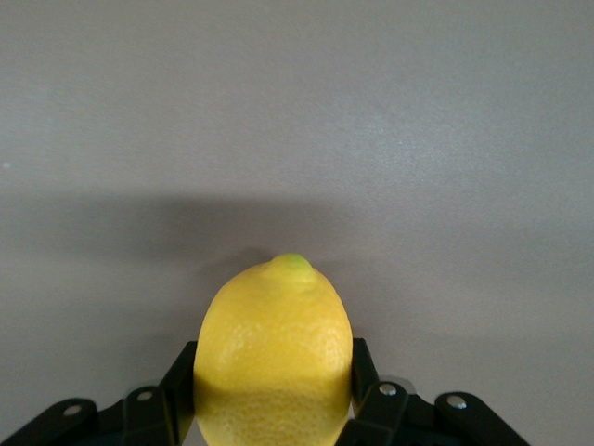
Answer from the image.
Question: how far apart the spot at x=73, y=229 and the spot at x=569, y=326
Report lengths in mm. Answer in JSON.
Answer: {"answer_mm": 256}

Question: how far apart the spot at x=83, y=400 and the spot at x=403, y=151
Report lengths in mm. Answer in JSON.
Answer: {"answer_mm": 160}

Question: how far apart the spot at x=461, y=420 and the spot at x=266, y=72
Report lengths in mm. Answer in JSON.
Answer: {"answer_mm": 157}

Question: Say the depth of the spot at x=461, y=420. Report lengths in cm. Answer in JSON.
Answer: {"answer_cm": 9.6}

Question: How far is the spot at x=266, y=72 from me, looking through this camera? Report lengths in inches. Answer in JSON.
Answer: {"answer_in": 6.7}

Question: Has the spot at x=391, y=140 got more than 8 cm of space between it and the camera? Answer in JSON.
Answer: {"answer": true}

